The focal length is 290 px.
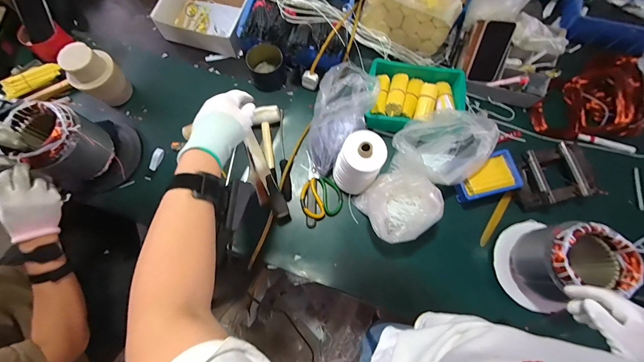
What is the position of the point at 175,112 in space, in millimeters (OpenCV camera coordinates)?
(-421, -197, 831)

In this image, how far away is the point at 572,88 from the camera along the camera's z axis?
0.845m

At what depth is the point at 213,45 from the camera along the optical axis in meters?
0.869

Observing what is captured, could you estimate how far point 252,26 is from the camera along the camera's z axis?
78.8 cm

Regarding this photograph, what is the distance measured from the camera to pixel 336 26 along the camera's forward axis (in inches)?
29.28

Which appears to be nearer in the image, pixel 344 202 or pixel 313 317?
pixel 344 202

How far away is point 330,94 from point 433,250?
0.467 metres

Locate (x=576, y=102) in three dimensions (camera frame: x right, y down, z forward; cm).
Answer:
(72.7, -22.2, 83.2)

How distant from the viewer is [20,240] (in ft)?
1.843

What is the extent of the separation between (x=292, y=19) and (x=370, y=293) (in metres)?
0.719

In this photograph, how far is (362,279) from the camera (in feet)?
2.267

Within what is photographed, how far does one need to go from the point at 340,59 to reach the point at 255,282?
2.479ft

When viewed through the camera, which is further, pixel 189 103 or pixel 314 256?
pixel 189 103

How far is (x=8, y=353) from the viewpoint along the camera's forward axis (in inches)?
21.45

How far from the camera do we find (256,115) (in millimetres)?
761

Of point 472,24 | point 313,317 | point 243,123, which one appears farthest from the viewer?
point 313,317

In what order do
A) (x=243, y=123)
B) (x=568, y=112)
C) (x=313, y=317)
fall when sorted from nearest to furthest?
(x=243, y=123) < (x=568, y=112) < (x=313, y=317)

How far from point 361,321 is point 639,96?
3.409 ft

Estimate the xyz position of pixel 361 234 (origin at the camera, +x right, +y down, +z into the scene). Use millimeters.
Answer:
(99, 134, 720)

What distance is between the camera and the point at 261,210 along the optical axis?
28.27 inches

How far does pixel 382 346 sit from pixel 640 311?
1.201ft

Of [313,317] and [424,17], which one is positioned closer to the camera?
[424,17]

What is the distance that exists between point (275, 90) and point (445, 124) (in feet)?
1.586
